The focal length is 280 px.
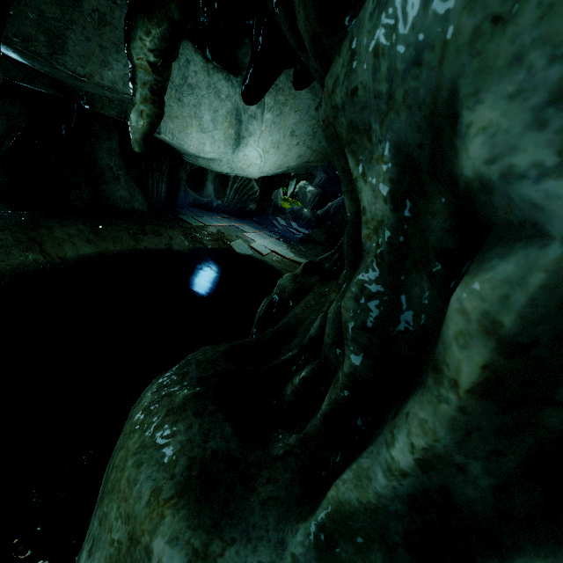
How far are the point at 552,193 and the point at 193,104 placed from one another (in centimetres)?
615

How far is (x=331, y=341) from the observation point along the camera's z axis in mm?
1087

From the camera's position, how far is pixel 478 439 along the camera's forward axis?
49 cm

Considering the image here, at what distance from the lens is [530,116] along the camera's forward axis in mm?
366

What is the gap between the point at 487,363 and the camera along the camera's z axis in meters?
0.43

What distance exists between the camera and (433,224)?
0.63m

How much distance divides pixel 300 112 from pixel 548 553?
6.90 meters

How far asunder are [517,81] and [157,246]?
8431mm

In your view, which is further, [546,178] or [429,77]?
[429,77]

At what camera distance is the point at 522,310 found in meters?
0.40

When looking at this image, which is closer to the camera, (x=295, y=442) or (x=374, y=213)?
(x=374, y=213)

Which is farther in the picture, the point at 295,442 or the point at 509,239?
the point at 295,442

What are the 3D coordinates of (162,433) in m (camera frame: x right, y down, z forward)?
(-0.45, 0.57, 1.06)

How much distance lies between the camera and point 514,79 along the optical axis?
1.23ft

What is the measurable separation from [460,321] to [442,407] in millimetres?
164

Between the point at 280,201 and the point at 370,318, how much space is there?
69.2ft

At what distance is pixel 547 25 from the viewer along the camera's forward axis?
0.34 m

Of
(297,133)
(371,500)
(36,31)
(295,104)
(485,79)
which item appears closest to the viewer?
(485,79)

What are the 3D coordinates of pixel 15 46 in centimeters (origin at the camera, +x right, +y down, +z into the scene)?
(-346, -306, 366)

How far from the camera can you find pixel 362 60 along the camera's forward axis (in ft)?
1.99

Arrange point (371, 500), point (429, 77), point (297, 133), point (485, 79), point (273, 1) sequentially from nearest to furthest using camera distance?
point (485, 79) < point (429, 77) < point (371, 500) < point (273, 1) < point (297, 133)

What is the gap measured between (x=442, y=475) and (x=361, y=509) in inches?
9.6

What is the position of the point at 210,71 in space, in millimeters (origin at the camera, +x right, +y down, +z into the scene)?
(-1258, -3727, 5000)
